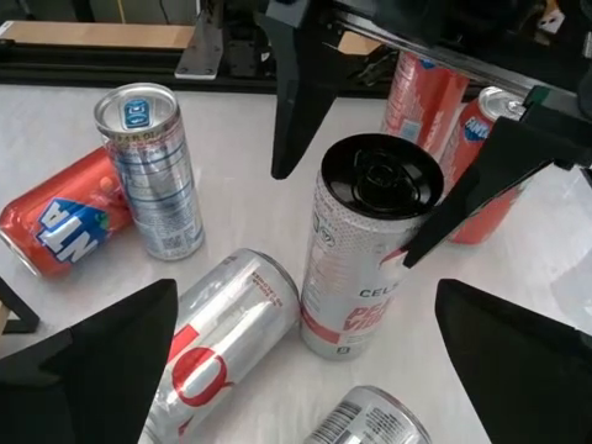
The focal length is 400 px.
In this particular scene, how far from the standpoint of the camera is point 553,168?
1.418 ft

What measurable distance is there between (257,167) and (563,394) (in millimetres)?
361

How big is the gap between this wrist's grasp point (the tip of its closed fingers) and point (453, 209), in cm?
8.0

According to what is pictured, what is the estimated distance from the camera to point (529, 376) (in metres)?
0.08

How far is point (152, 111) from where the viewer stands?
24.1cm

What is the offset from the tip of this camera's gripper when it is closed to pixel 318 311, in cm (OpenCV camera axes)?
(1.2, 3.4, 13.2)

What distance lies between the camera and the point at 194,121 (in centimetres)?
45.2

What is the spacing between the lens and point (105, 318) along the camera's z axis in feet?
0.25

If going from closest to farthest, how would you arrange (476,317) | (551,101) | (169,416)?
(476,317) → (551,101) → (169,416)

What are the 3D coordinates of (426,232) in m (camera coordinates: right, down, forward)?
(0.053, 0.004, 0.168)

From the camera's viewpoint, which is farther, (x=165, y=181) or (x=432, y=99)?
(x=432, y=99)

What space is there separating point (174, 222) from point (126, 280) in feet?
0.22

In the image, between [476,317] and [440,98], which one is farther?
[440,98]

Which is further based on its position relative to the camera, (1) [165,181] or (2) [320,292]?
(1) [165,181]

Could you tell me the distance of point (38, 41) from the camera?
551 millimetres

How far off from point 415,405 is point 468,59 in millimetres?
218

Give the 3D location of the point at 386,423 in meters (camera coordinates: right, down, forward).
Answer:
(0.046, 0.104, 0.207)

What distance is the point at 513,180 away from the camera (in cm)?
14.4

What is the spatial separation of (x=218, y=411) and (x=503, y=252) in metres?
0.27

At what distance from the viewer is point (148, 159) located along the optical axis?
0.24m

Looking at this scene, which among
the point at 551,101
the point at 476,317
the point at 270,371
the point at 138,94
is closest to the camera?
the point at 476,317

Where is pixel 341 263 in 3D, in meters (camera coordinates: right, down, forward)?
(0.021, 0.020, 0.193)

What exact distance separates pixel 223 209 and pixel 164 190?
10.3 centimetres

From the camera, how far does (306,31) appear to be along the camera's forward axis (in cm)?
17.9

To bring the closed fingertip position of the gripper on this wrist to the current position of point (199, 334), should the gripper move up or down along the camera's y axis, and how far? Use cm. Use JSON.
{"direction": "down", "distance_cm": 4.4}

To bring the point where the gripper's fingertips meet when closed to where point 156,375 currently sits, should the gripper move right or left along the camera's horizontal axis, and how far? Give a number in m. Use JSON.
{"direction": "left", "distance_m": 0.034}

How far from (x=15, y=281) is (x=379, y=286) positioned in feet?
0.95
